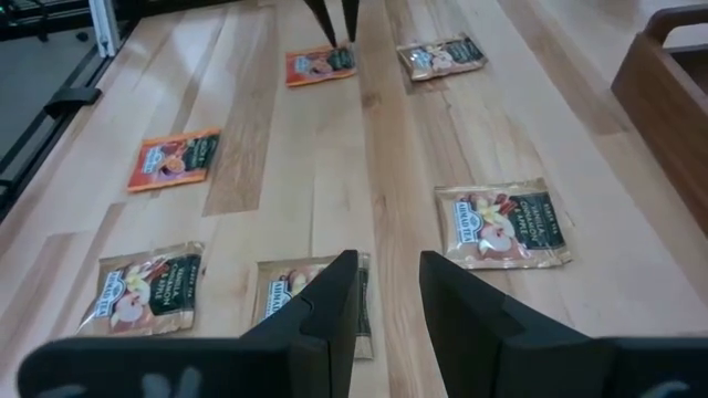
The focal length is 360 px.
[request] To point my fingers straight at the wooden tray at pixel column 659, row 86, up or down in my image?
[reply] Up
[request] How much approach distance remains between the fingertips and the red packet at pixel column 175, row 156?
[reply] 22.2 cm
[request] Along the gripper's pointing direction, how far is the fingertip plane from the wooden tray?
[reply] 16.8 cm
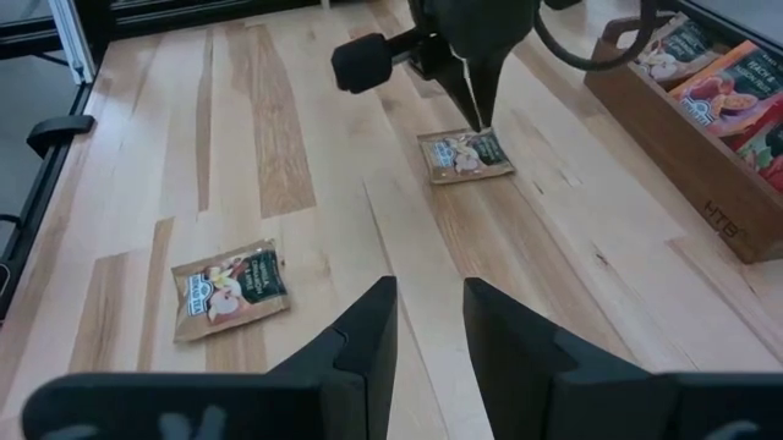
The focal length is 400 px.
[request] How much approach distance remains between the fingertips and the wooden tray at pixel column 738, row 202?
[reply] 16.7 cm
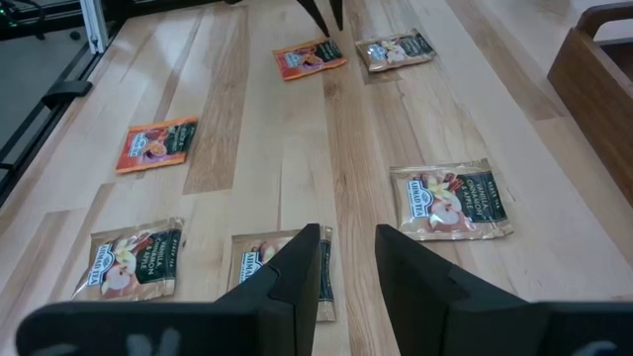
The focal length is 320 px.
[request] How much approach distance remains between the fingertips and the wooden tray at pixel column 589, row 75?
[reply] 16.9 cm
